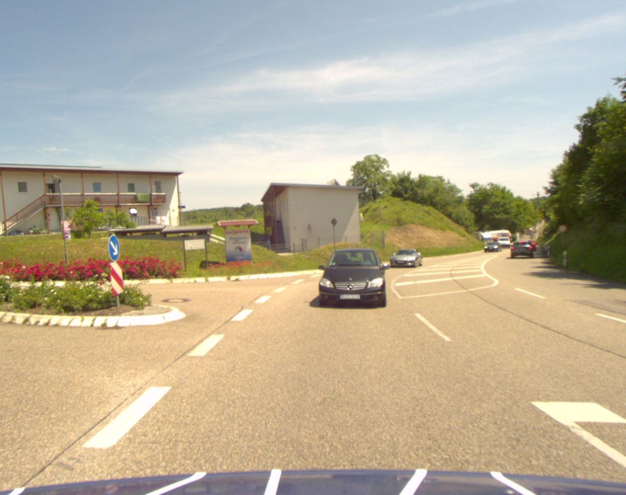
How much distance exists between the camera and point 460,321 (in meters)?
8.67

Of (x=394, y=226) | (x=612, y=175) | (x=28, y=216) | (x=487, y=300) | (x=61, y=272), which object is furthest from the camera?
(x=394, y=226)

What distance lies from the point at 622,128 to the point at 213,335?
31672mm

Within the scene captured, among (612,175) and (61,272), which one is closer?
(61,272)

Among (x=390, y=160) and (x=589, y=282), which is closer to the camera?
(x=589, y=282)

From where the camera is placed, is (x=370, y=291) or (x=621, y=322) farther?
(x=370, y=291)

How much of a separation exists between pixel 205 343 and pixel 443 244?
159ft

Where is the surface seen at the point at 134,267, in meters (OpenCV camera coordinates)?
(-7.95, 0.87, 18.22)

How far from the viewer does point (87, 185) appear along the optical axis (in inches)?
1736

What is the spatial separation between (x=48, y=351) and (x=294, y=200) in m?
34.7

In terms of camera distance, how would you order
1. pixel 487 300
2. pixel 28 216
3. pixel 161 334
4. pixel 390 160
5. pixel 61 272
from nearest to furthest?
pixel 161 334, pixel 487 300, pixel 61 272, pixel 28 216, pixel 390 160

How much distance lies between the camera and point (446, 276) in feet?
61.9

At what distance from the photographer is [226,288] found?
669 inches

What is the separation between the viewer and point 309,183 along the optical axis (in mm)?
40852

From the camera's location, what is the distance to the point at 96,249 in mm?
21562

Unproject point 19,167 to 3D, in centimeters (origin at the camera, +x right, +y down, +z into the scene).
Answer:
(-2809, -757, 3848)

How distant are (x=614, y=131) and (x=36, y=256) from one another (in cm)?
3527

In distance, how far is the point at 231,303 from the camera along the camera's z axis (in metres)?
12.8

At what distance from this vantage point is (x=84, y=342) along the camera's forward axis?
7.56m

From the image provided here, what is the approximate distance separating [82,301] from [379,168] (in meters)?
73.8

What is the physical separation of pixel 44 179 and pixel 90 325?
40869mm

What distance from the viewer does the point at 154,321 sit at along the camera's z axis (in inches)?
350

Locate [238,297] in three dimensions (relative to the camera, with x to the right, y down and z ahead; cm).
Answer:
(-260, 171, 1425)
